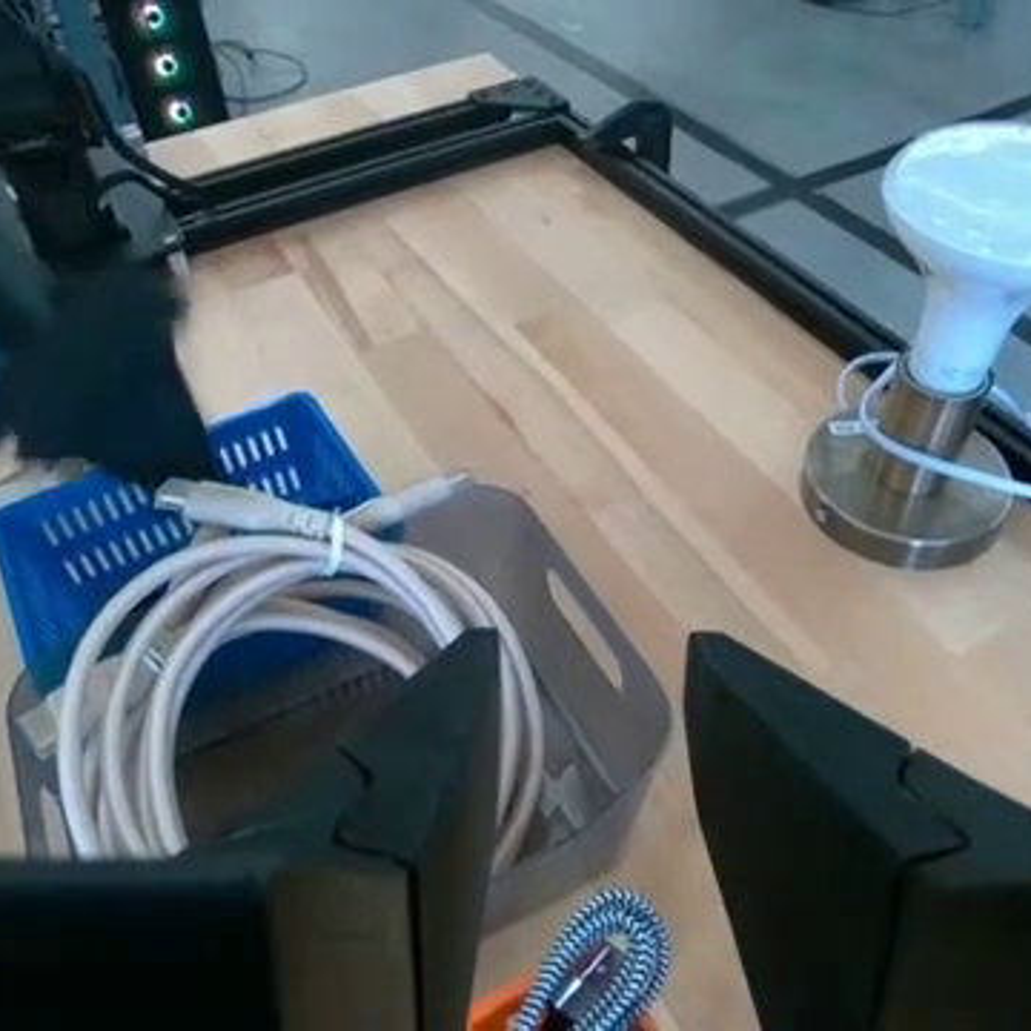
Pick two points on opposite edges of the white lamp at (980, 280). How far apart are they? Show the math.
Actual size ≈ 18.6 cm
Edges: (972, 556), (986, 124)
Apparent size = √((986 − 972)² + (556 − 124)²) = 432 px
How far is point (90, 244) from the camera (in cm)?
60.8
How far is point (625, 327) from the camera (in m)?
0.570
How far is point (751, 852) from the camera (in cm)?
8.5
